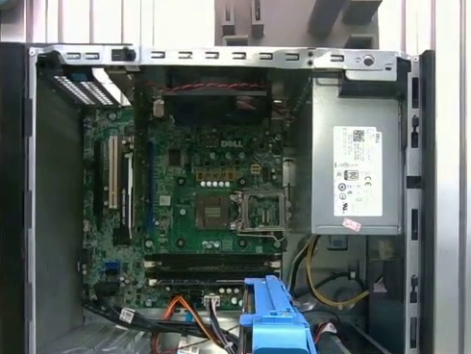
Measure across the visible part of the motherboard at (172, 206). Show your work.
Actual size ≈ 24.5 cm
Endpoints: (84, 205), (286, 209)
Size in the image = √((286 - 84)² + (209 - 205)²) = 202 px
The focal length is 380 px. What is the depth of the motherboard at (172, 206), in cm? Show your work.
Depth = focal length · actual size / size in the image = 380 · 24.5 / 202 = 46.1 cm
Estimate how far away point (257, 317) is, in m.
0.14
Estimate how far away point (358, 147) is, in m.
0.33
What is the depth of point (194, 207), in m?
0.47
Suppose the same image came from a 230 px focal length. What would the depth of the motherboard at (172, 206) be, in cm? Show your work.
Depth = focal length · actual size / size in the image = 230 · 24.5 / 202 = 27.9 cm
